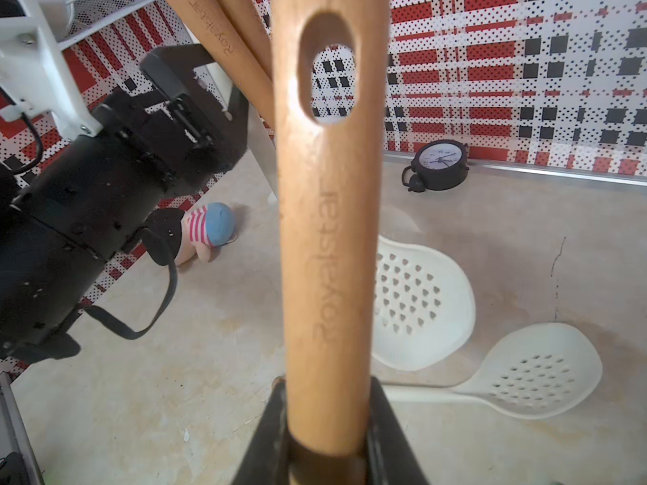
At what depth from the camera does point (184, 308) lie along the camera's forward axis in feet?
1.925

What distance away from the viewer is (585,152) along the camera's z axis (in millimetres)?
498

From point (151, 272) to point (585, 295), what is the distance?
2.442ft

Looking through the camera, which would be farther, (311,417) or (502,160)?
(502,160)

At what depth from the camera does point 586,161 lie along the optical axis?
1.639 ft

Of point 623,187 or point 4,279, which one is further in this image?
point 623,187

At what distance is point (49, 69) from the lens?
17.7 centimetres

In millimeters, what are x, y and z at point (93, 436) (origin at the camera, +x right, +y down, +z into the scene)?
(-337, 264, 484)

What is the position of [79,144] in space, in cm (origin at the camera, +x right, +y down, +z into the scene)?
(-14.3, -5.4, 18.4)

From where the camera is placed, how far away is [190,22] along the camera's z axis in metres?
0.172

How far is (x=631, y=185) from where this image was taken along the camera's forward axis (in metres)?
0.443

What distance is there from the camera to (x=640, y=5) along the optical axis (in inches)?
13.68

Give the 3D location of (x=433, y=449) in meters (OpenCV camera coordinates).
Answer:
(0.112, 0.196, 0.337)

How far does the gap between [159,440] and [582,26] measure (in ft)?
2.448

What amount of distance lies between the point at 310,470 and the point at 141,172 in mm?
187

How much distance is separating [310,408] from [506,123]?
60.8cm

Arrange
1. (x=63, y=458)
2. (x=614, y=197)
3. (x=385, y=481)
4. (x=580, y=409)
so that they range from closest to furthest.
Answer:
1. (x=385, y=481)
2. (x=580, y=409)
3. (x=614, y=197)
4. (x=63, y=458)

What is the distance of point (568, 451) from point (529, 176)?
0.363m

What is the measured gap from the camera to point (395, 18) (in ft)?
1.649

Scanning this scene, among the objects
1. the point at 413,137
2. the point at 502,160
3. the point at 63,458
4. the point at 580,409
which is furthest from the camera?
the point at 413,137

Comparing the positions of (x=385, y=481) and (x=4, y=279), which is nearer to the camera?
(x=385, y=481)

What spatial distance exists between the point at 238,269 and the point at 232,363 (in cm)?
17.4

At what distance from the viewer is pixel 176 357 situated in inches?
20.56
